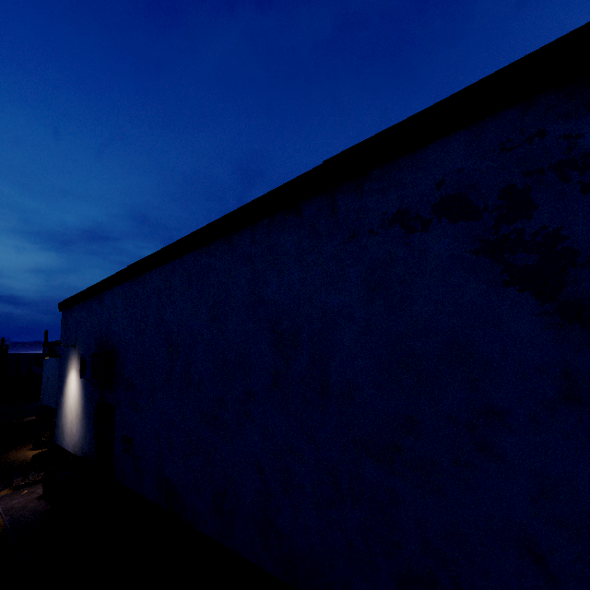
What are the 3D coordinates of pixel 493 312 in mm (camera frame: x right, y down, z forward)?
(1413, 121, 2098)

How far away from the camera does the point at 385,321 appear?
2600 millimetres

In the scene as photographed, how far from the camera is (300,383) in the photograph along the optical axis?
314 centimetres

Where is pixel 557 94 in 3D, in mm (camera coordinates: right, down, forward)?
(1751, -1339, 1970)

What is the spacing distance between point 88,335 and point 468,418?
8.73 meters

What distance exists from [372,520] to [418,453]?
2.54 ft

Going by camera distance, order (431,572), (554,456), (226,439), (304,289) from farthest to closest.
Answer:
(226,439) → (304,289) → (431,572) → (554,456)

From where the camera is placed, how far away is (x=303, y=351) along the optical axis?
3.15 metres

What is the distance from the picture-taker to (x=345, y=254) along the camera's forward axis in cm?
292

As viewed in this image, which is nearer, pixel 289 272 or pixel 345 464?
pixel 345 464

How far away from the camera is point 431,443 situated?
7.50 feet

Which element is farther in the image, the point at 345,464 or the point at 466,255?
the point at 345,464

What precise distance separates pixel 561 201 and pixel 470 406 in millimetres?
1501

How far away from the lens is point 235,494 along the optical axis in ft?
12.0

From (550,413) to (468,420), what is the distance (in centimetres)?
48

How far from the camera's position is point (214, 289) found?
169 inches

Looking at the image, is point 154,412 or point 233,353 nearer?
point 233,353

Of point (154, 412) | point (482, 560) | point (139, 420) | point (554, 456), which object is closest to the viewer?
point (554, 456)

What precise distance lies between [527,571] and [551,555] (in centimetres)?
19

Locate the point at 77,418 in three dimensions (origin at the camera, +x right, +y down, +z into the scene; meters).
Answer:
(-5.68, 3.25, 7.72)

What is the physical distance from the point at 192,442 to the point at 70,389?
248 inches

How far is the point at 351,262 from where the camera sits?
2.87 metres

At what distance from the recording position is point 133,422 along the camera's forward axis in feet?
18.5
